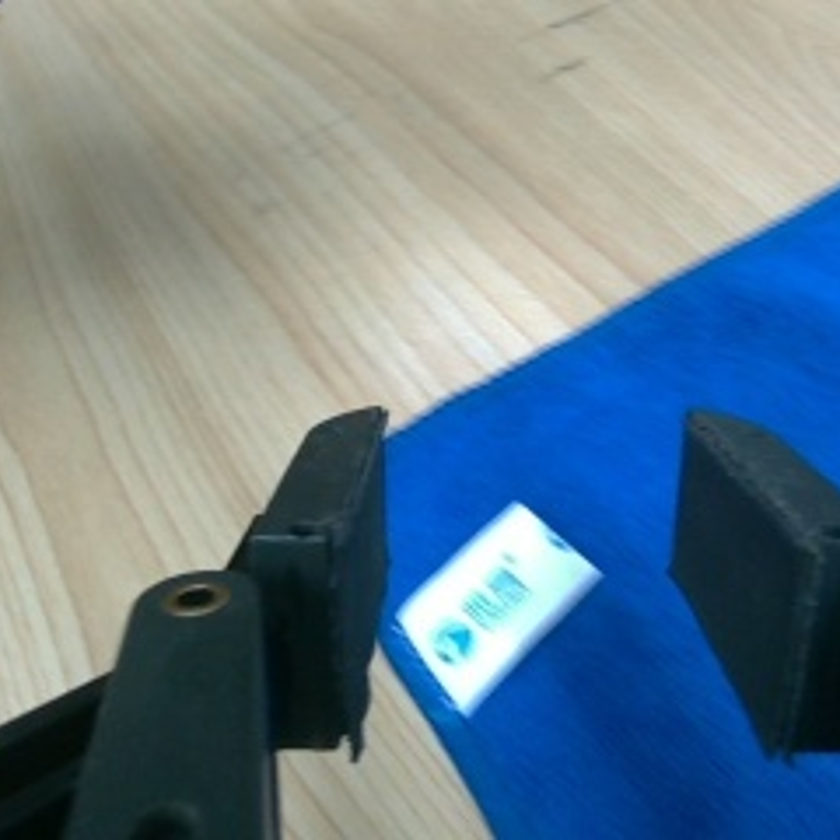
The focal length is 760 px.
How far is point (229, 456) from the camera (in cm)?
16.7
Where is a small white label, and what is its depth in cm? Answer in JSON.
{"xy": [516, 575], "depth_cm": 14.4}
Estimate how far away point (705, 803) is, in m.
0.121
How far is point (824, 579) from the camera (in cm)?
6.8
